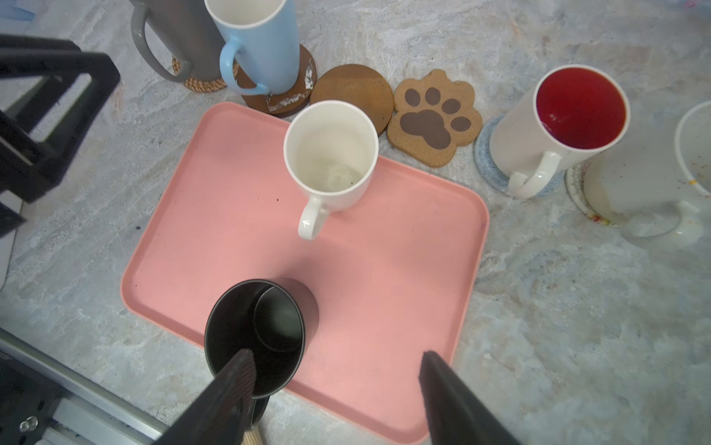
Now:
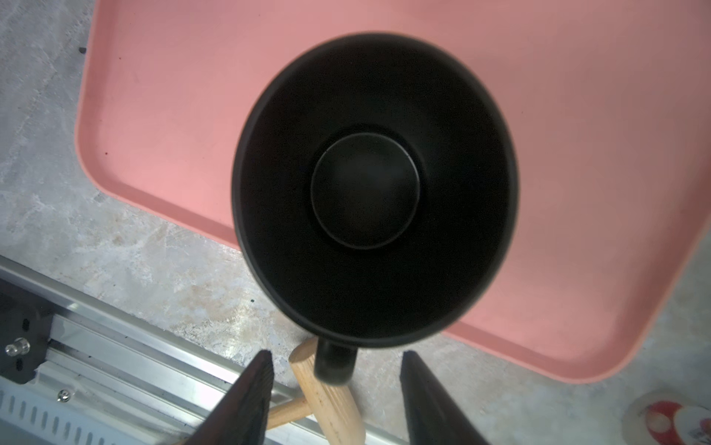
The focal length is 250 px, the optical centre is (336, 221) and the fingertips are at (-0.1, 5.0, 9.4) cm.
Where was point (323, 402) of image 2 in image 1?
out of view
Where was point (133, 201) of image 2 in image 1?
[145, 316]
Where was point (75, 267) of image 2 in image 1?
[91, 360]
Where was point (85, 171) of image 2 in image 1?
[121, 296]
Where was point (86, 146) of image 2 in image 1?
[126, 281]
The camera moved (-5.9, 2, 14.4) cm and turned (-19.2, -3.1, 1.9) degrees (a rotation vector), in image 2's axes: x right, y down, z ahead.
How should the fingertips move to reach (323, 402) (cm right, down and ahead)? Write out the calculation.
Same point in image 1: out of view, so can't triangulate
Depth by eye ≈ 16.0 cm
Right of the camera ≈ -0.8 cm
Down from the camera ≈ 10.8 cm
From the fingertips = (right, down, depth) - fingertips = (-0.8, 10.8, 16.0) - (-0.1, 5.0, 9.4) = (-0.7, 5.8, 6.6) cm
If I closed now, would that point be between the fingertips? no
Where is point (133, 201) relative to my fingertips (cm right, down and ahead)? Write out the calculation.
Same point in image 1: (145, 316)
Lens distortion: small
Corrected for the turn = (145, 316) rotated by (19.2, 3.1, -1.9) degrees = (179, 232)
Shift in x = 179 - 133 = 46 px
Pixels from centre = 179 - 336 = -157 px
Depth = (focal length · move right - pixels from centre · move ahead) / shift = (250 · (-5.9) - (-157) · 14.4) / 46 = (-1475 - (-2260.8)) / 46 = 785.8 / 46 = 17.1 cm
Right of the camera = (x - centre x) · depth / focal length = (133 - 336) · 17.1 / 250 = -13.9 cm
Down from the camera = (y - centre y) · depth / focal length = (201 - 221) · 17.1 / 250 = -1.4 cm
From the fingertips = (right, down, depth) - fingertips = (-13.9, -1.4, 17.1) - (-0.1, 5.0, 9.4) = (-13.8, -6.4, 7.7) cm
If I closed now, would that point be between the fingertips? no
